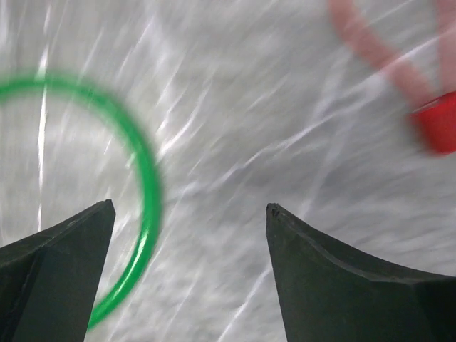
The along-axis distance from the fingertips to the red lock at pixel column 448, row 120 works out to 0.059 metres.
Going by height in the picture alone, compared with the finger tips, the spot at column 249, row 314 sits lower.
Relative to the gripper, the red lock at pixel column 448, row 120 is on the right.
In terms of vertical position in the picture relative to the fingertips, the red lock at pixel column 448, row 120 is further up.
